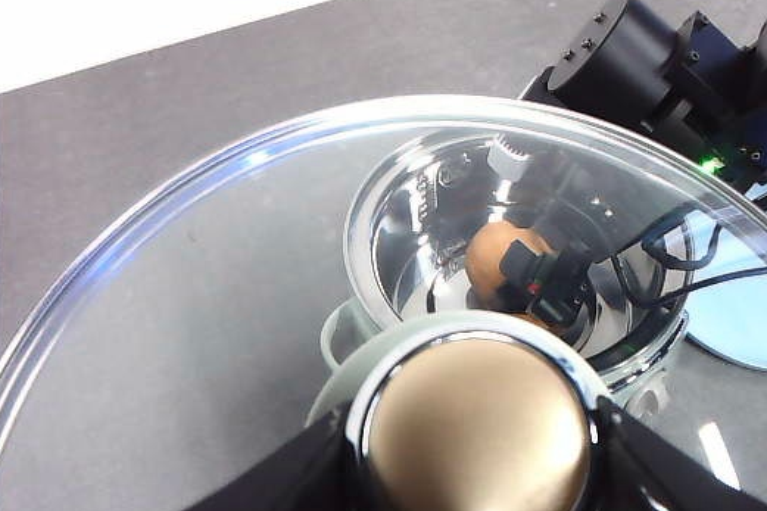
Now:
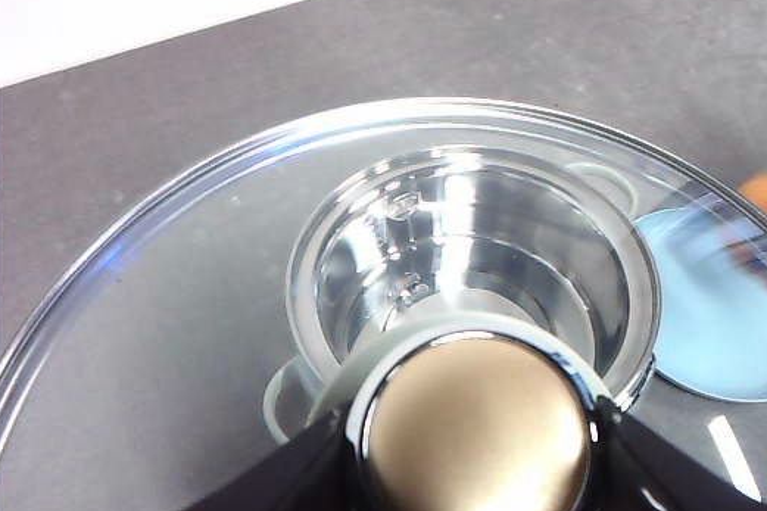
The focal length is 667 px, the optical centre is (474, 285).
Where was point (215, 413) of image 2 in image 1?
[276, 358]
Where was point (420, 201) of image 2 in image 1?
[469, 169]
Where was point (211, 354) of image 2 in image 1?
[274, 306]
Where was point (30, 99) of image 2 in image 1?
[118, 76]
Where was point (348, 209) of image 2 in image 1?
[402, 170]
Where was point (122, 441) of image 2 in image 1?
[194, 379]
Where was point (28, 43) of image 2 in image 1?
[118, 24]
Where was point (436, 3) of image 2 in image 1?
out of view
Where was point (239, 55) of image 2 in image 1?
[307, 39]
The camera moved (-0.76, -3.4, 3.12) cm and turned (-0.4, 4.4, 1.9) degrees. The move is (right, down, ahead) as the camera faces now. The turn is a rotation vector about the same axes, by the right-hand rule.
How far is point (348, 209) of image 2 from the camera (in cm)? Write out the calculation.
Match in image 1: (402, 170)
Lens distortion: small
Corrected for the turn = (402, 170) rotated by (0.4, -4.4, -1.9) degrees = (346, 167)
Parallax in y = 167 − 209 = -42 px
Pixels from centre = 167 − 285 = -118 px
Depth = (focal length × move down − pixels from centre × move ahead) ÷ parallax = (667 × (-3.4) − (-118) × 3.12) ÷ (-42) = (-2267.8 − (-368.16)) ÷ (-42) = -1899.64 ÷ (-42) = 45.2 cm
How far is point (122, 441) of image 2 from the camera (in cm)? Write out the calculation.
Match in image 1: (194, 379)
Lens distortion: small
Corrected for the turn = (194, 379) rotated by (0.4, -4.4, -1.9) degrees = (135, 388)
Parallax in y = 388 − 441 = -53 px
Pixels from centre = 388 − 285 = 103 px
Depth = (focal length × move down − pixels from centre × move ahead) ÷ parallax = (667 × (-3.4) − 103 × 3.12) ÷ (-53) = (-2267.8 − 321.36) ÷ (-53) = -2589.16 ÷ (-53) = 48.9 cm
